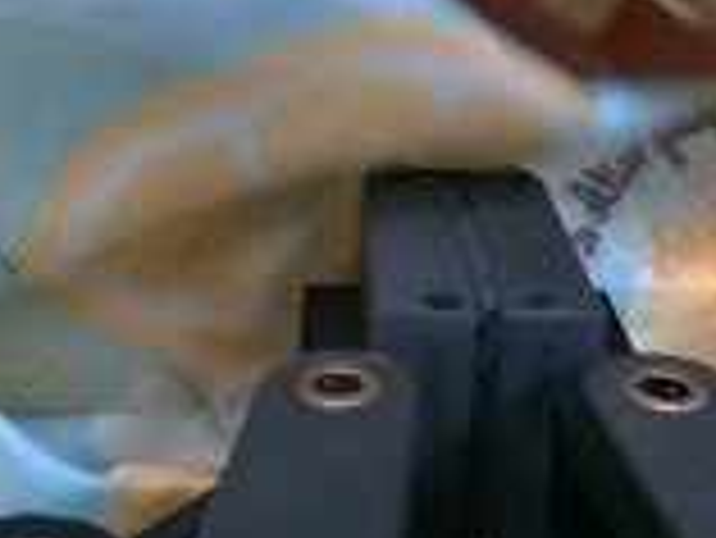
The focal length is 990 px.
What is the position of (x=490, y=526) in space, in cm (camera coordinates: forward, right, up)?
(8.8, 1.2, -2.3)

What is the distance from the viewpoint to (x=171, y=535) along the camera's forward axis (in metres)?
0.073

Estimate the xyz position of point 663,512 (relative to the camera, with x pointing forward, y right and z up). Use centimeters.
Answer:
(6.3, 1.9, -1.5)

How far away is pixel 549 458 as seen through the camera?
0.282ft

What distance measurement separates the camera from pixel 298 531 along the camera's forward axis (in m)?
0.062

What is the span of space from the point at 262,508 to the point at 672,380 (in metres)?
0.035

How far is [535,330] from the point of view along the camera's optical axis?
0.084 metres

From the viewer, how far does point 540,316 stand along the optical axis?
0.274 ft

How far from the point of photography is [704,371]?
0.260 ft

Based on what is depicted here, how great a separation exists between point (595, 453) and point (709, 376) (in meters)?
0.013

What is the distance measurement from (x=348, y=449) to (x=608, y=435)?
0.019 metres

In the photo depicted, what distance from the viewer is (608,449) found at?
7.0 centimetres

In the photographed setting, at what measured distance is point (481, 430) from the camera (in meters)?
0.088

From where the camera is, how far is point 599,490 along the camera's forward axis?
0.238ft

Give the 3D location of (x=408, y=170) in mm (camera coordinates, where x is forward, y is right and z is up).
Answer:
(121, 6, 12)
